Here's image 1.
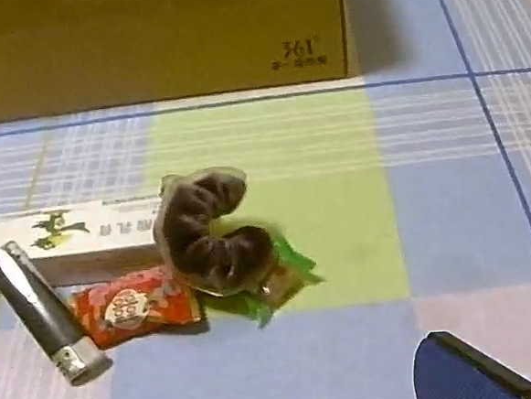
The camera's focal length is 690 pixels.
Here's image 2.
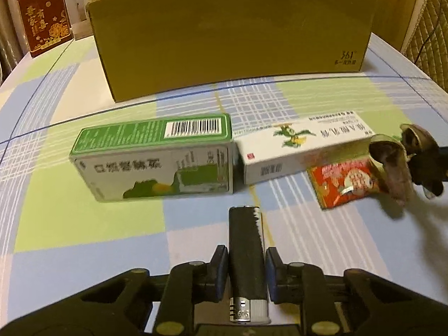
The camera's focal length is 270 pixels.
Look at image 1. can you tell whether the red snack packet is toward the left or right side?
left
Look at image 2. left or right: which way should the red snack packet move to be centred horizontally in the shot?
left
